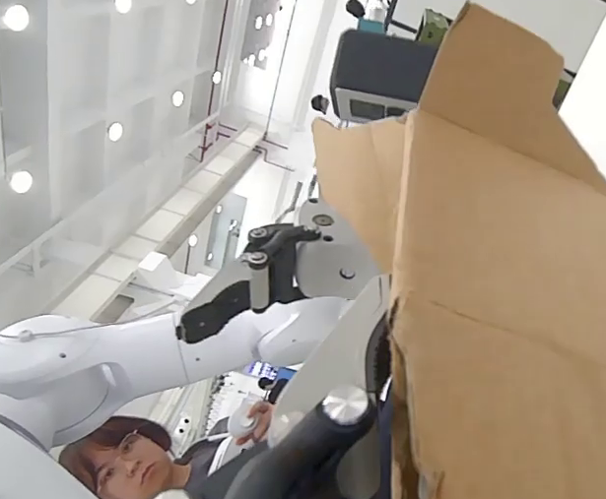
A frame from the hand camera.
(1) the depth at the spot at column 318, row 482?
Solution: 0.076m.
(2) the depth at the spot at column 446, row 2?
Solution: 1.464m.
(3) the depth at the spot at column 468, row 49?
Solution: 0.126m.
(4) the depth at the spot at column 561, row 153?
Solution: 0.115m.
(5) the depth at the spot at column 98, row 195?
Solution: 6.311m.
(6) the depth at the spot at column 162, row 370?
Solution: 0.575m.
